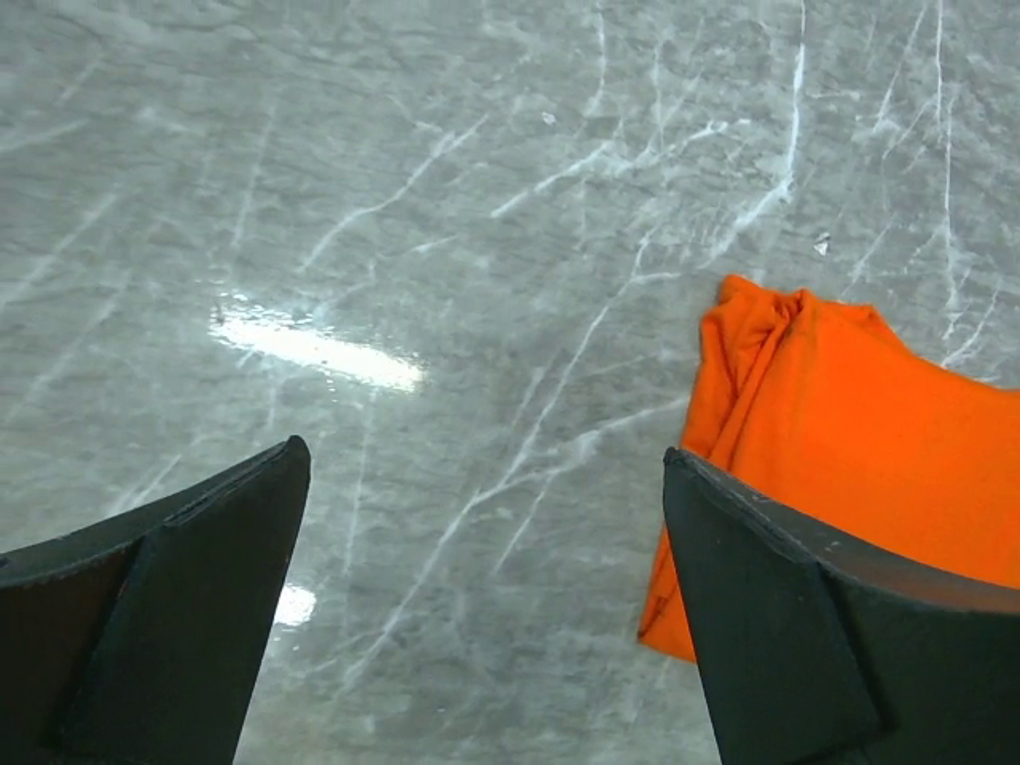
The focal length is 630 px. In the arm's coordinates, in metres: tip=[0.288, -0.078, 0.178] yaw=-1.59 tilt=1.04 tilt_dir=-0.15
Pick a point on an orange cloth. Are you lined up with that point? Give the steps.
Orange cloth: at (816, 407)
Where the gripper would land if lowered straight down: (426, 467)
Offset right in the image ≈ 0.200 m
Offset up in the image ≈ 0.034 m
Image right, in the arm's axes = (cos(yaw), sin(yaw)) = (cos(-1.59), sin(-1.59)) = (-0.019, -1.000)
Image up, in the arm's axes = (-sin(yaw), cos(yaw)) = (1.000, -0.019)
Move = offset right × image right + offset up × image up = 0.200 × (-0.019, -1.000) + 0.034 × (1.000, -0.019) = (0.030, -0.201) m
Target = tip + move = (0.288, -0.078) + (0.030, -0.201) = (0.318, -0.279) m
Length of the move = √(0.030² + (-0.201)²) = 0.203 m
Lined up (within 0.02 m)? 0.203 ≥ 0.02, so no
